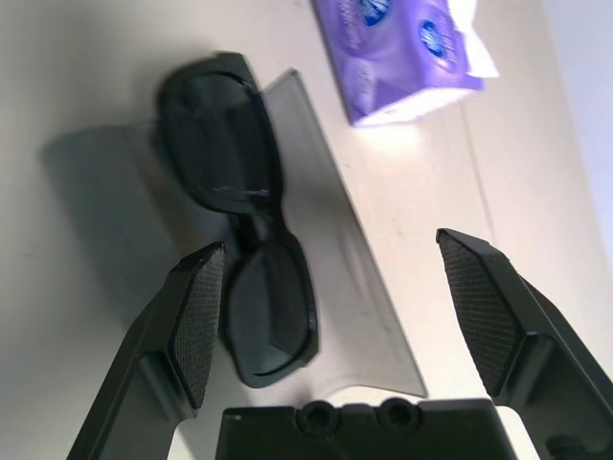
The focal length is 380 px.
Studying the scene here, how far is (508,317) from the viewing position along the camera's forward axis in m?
0.082

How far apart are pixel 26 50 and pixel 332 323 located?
0.546 feet

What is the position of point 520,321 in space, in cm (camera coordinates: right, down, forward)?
(4.6, 1.9, 7.8)

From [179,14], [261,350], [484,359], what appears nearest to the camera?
[484,359]

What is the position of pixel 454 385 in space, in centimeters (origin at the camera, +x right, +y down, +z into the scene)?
(11.4, 11.6, 27.9)

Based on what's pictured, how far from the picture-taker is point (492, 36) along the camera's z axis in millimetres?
526

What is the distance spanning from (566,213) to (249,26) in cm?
57.8

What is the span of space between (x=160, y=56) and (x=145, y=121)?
3.6cm

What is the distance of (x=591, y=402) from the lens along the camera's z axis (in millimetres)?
64

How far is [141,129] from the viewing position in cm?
16.1

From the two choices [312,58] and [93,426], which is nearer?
[93,426]

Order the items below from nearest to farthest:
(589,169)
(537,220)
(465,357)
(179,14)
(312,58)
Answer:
(179,14), (312,58), (465,357), (537,220), (589,169)

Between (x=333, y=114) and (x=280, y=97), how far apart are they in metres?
0.100

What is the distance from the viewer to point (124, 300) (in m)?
0.142

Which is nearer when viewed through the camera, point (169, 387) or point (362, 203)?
point (169, 387)

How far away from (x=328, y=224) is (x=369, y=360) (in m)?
0.066

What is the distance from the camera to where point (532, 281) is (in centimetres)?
42.2

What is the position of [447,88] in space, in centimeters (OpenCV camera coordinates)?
(9.1, -8.7, 23.2)

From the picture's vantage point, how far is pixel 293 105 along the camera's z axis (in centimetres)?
15.6

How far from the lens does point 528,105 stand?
1.865ft

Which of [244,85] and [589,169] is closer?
[244,85]

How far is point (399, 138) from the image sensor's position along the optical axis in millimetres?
301

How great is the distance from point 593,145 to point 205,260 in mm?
873
